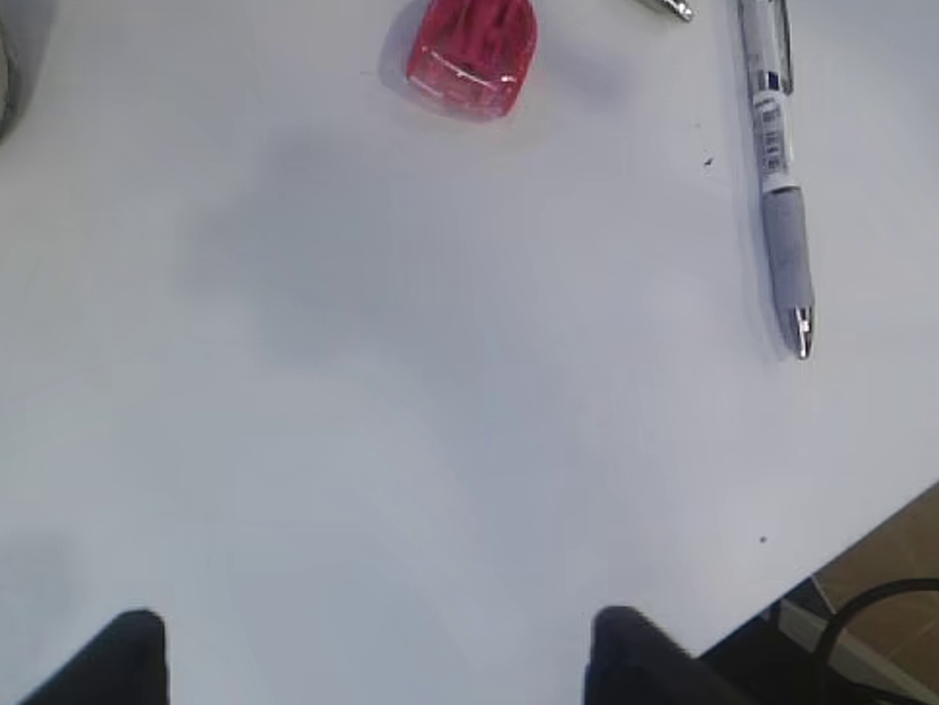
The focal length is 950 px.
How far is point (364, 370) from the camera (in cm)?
29.8
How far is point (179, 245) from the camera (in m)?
0.296
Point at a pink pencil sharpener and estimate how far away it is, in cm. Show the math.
Pixel: (473, 49)
Opposite edges: (421, 29), (528, 65)
Size in the image = √((528 - 421)² + (65 - 29)²) = 113 px
Real size ≈ 3.5 cm
Distance from the camera = focal length · real size / size in the image = 950 · 3.5 / 113 = 29.4 cm
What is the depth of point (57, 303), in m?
0.290
